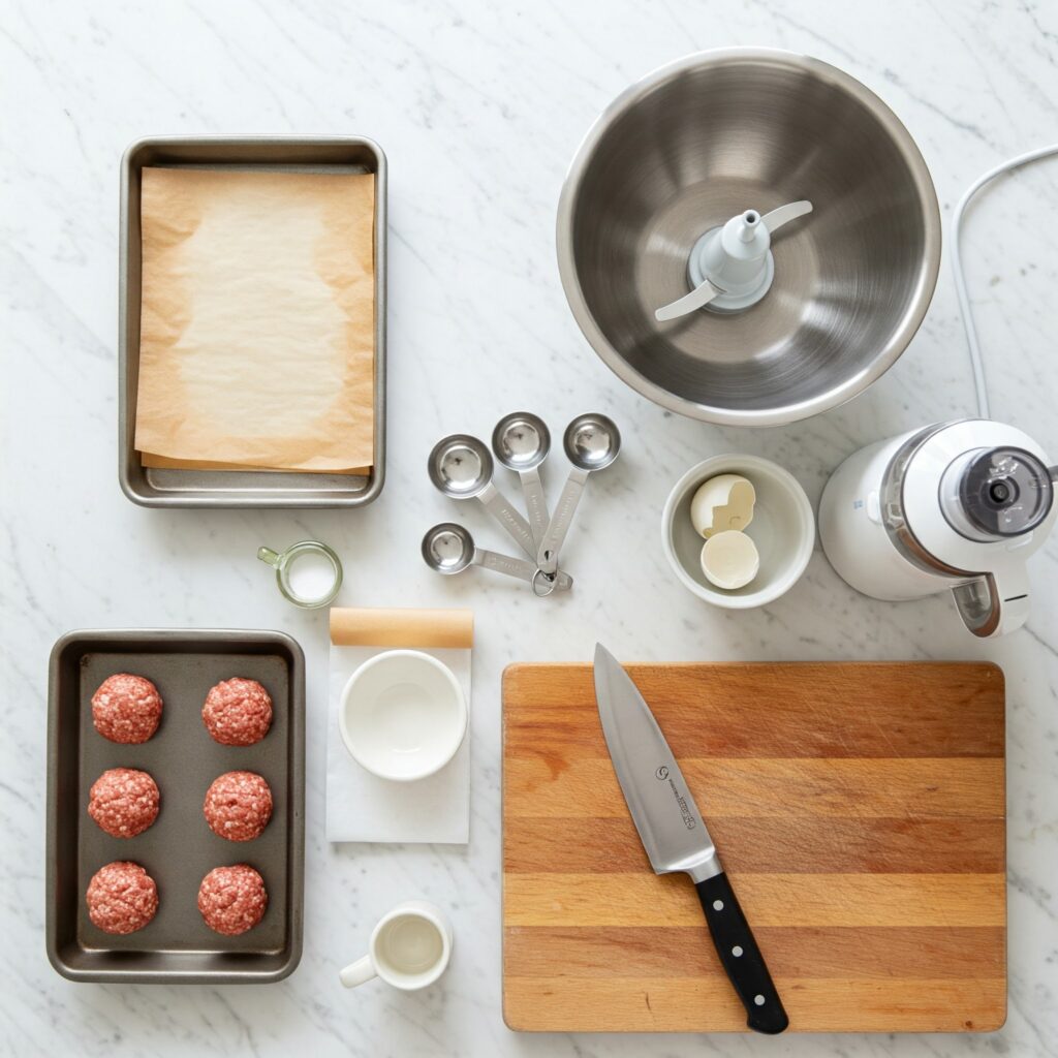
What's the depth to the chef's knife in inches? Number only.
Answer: 44.4
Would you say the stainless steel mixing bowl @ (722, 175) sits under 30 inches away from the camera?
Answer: no
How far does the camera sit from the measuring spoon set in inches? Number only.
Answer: 45.5
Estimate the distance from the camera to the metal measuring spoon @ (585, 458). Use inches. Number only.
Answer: 45.5
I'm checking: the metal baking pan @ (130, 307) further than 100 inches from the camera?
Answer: no
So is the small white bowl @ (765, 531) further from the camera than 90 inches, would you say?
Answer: no
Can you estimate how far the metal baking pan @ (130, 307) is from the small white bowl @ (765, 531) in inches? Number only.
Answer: 20.3
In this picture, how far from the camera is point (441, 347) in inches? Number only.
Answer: 45.9
